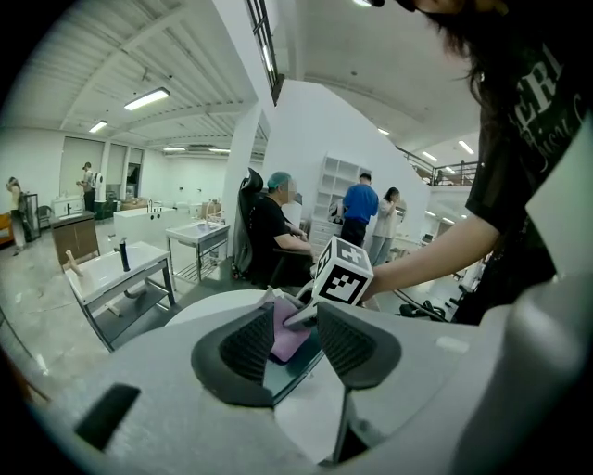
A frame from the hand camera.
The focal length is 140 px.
The cloth located at (x=289, y=335) and the point at (x=414, y=239): distance? ~3.92m.
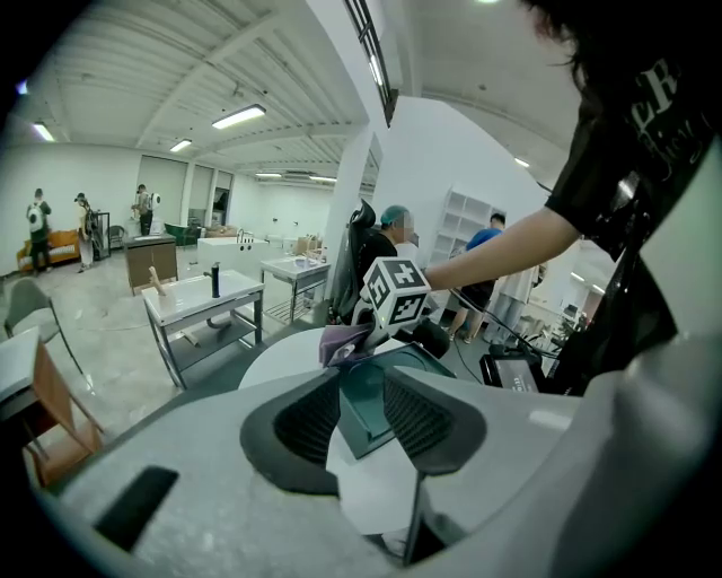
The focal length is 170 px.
The cloth located at (x=344, y=342) and the point at (x=344, y=222): distance? ~1.87m.
